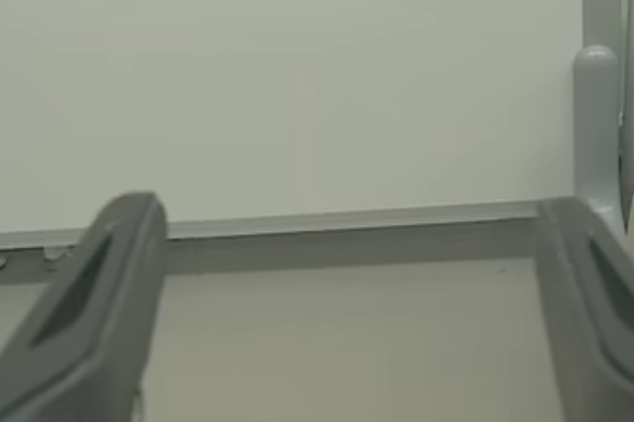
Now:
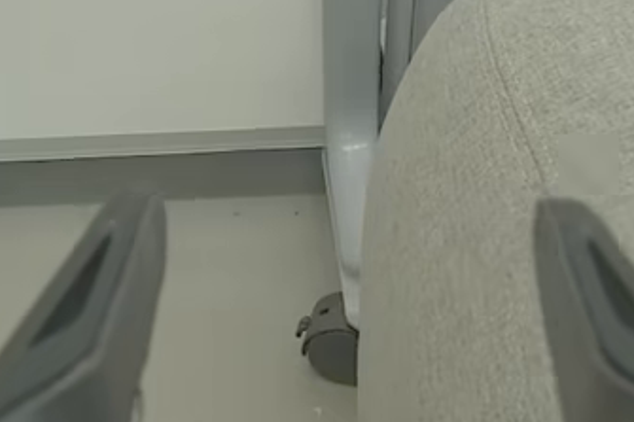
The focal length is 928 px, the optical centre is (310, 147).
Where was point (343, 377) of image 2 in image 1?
hidden
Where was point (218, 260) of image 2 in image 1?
[493, 305]
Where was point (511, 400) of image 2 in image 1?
out of view
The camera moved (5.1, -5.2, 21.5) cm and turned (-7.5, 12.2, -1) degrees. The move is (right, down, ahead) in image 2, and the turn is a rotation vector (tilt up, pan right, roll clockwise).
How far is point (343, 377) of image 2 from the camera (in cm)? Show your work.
Same point in image 1: hidden, so can't triangulate
Depth ≈ 61.0 cm
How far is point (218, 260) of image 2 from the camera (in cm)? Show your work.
Same point in image 1: (493, 305)
Lens distortion: small
Corrected for the turn = (493, 305) rotated by (7.5, -12.2, 1) degrees = (290, 181)
Parallax in y = 181 − 260 = -79 px
Pixels from centre = 181 − 147 = 34 px
Depth = (focal length × move down − pixels from centre × move ahead) / parallax = (928 × (-5.2) − 34 × 21.5) / (-79) = (-4825.6 − 731) / (-79) = -5556.6 / (-79) = 70.3 cm
